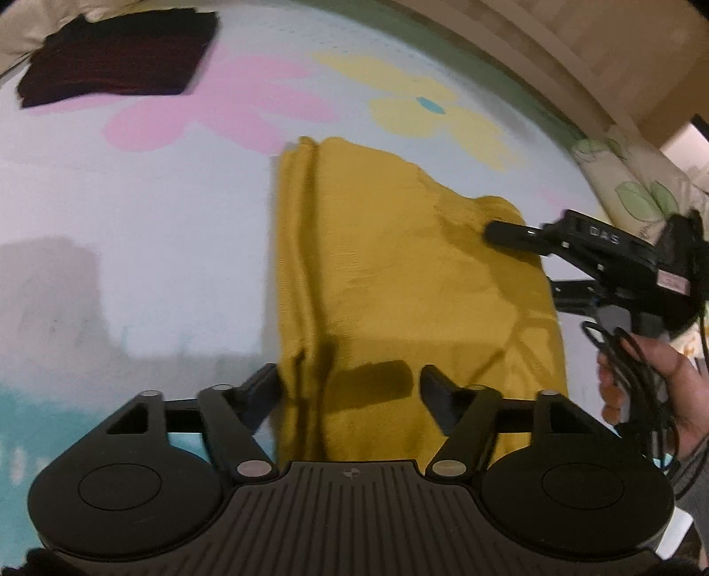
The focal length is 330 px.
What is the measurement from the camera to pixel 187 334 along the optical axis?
13.5 centimetres

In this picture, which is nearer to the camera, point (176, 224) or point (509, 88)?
point (176, 224)

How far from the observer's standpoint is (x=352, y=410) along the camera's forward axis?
0.147 metres

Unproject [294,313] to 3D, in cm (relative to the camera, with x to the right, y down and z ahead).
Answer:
(-2.7, 0.7, 15.8)

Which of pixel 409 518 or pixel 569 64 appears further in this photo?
pixel 569 64

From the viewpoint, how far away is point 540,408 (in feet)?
0.265

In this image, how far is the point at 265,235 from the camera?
0.178 meters

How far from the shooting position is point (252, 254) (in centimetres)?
16.9

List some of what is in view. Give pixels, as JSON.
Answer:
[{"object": "dark folded garment", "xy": [120, 58]}, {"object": "mustard cloth", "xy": [399, 275]}]

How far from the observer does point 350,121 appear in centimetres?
28.2

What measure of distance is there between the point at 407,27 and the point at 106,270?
864 millimetres

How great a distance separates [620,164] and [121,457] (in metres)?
0.959

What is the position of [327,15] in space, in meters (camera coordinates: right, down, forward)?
(-0.048, -0.549, 0.462)

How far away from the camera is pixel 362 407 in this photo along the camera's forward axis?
149 mm

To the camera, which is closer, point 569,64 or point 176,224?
point 176,224

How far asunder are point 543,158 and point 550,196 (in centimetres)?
16.4

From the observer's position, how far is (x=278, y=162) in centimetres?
21.3

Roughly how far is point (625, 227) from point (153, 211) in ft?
2.722
